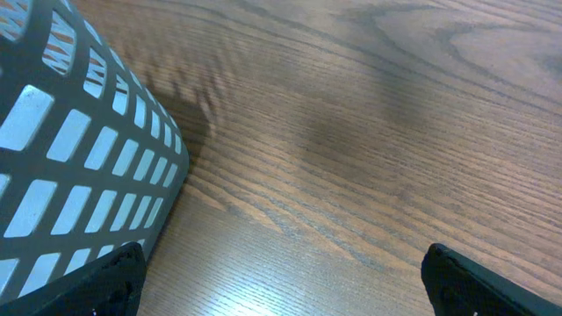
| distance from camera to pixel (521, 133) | 274mm |
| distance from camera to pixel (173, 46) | 344mm |
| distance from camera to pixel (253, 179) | 292mm |
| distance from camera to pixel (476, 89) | 289mm |
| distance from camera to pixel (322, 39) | 324mm |
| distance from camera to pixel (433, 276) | 89mm |
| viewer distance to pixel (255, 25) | 338mm |
